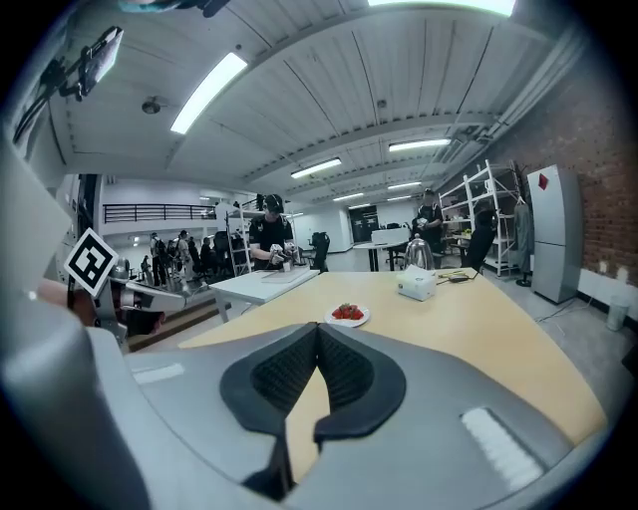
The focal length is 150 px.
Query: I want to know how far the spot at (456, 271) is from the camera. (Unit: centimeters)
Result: In camera coordinates, the spot at (456, 271) has a depth of 65.1 cm.
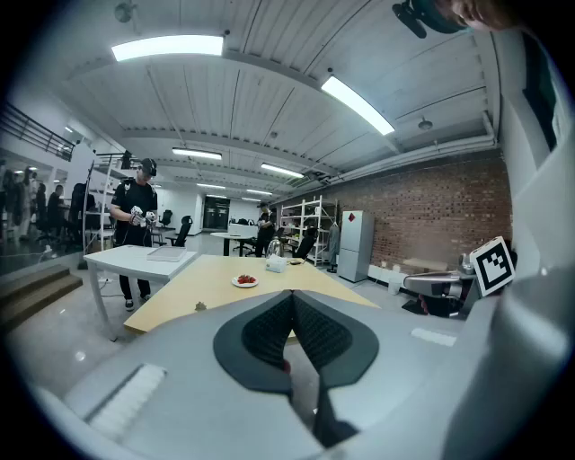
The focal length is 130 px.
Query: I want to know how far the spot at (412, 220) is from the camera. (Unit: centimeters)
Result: In camera coordinates, the spot at (412, 220) has a depth of 207.9 cm.
